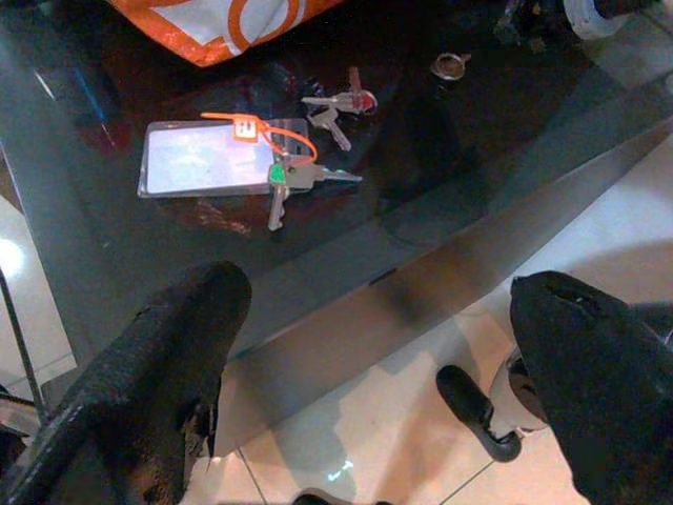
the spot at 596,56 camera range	37.0 centimetres
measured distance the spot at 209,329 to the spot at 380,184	22.1 centimetres
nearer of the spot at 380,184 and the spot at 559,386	the spot at 559,386
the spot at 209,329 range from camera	7.9 centimetres
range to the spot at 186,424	7.0 centimetres
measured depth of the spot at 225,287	8.9 centimetres
